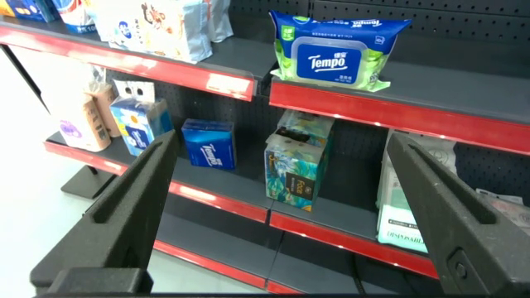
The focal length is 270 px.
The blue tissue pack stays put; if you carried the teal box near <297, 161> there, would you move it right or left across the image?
Left
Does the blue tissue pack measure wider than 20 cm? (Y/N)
N
